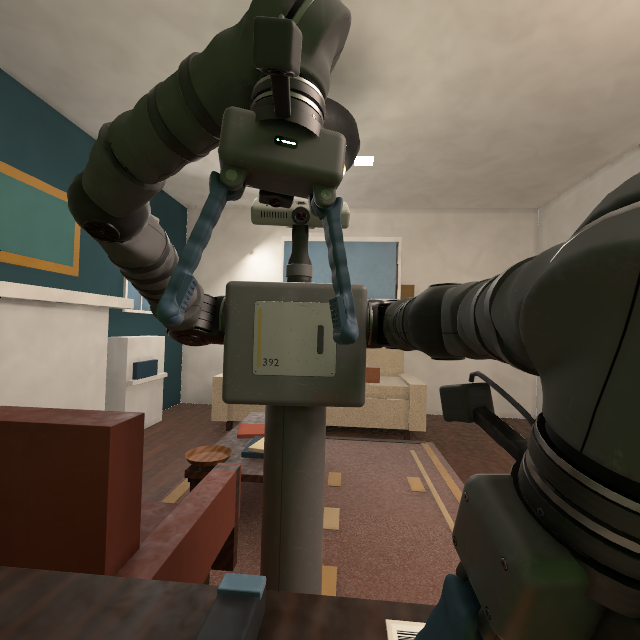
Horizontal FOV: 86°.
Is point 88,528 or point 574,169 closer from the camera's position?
point 88,528

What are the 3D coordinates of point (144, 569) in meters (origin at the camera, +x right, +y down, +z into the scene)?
(-0.416, 0.591, 0.812)

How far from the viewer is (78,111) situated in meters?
2.935

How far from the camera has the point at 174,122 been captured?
1.099 ft

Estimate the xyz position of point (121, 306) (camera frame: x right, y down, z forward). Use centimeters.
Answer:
(-195.3, -13.3, 337.2)

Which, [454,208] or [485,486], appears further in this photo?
[454,208]

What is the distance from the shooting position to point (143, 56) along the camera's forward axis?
2310mm

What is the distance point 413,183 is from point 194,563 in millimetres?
4257

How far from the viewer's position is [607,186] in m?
3.593

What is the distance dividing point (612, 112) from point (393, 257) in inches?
105.56

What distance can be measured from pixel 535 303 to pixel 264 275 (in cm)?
520.2

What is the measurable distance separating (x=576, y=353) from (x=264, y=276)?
204.96 inches

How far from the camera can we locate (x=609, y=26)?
1.993m

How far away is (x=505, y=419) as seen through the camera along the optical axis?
15.643 feet

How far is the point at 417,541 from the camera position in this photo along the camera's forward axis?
191.5 cm

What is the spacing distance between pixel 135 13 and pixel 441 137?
8.209ft

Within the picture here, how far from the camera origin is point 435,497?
241.1cm

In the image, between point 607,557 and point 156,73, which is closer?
point 607,557

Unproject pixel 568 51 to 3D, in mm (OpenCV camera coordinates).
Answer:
(1578, -1705, 2177)

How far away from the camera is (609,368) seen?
0.106 meters

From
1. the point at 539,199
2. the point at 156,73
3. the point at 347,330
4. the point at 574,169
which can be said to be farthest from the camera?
the point at 539,199

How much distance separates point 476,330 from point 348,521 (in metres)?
2.209

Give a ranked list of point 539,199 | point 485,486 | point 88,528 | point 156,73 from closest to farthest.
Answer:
point 485,486
point 88,528
point 156,73
point 539,199
